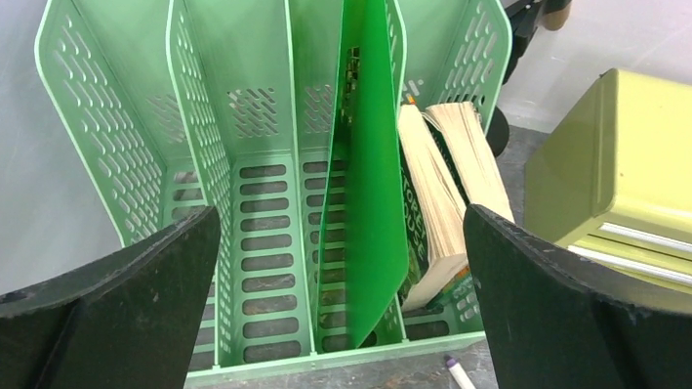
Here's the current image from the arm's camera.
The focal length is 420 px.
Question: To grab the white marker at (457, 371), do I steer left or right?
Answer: Right.

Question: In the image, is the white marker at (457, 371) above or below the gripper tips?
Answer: Below.

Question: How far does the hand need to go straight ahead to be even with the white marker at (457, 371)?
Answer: About 2.7 centimeters.

